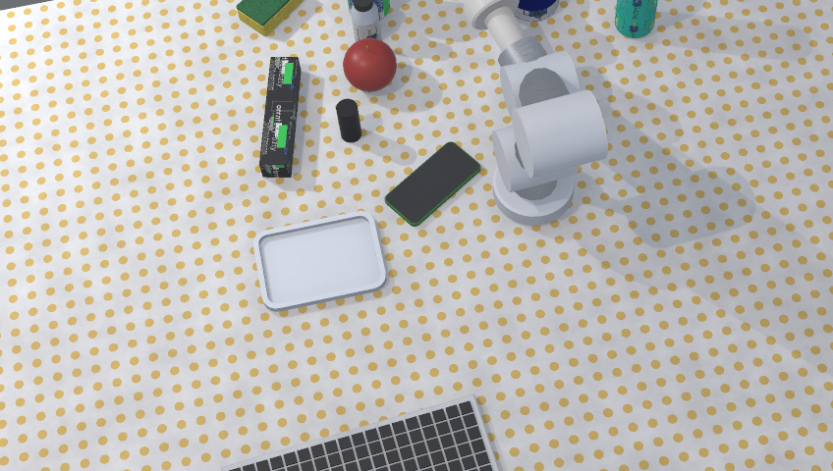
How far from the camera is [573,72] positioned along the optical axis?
6.810ft

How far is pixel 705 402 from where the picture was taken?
75.83 inches

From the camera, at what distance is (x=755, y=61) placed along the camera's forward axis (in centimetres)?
218.5

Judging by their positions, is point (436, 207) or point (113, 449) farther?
point (436, 207)

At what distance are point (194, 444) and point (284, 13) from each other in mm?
725

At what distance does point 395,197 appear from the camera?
2.096 meters

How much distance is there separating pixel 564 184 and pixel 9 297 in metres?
0.825

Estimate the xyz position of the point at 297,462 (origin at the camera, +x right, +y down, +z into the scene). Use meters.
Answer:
(-0.160, 0.306, 1.901)

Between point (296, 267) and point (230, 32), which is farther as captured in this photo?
point (230, 32)

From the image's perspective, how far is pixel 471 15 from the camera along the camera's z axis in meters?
2.149

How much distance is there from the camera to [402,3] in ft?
7.465

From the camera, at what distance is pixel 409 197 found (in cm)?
209.5

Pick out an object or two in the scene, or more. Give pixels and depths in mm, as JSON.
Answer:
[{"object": "phone", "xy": [432, 183], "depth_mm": 2104}, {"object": "cylinder", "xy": [349, 121], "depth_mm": 2102}]

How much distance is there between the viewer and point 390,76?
2.157 metres

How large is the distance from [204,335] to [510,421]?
17.81 inches

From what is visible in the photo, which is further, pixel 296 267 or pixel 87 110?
pixel 87 110

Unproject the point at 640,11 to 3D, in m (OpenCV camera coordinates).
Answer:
(0.341, -0.341, 2.150)

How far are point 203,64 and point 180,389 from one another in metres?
0.553
